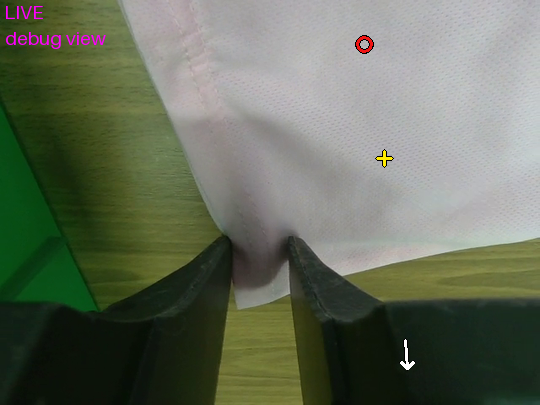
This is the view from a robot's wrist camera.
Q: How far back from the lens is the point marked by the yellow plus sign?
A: About 4.9 inches.
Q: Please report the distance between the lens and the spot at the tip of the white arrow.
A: About 1.3 inches.
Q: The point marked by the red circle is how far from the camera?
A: About 4.1 inches.
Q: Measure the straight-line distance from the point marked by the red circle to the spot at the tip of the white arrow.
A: About 4.0 inches.
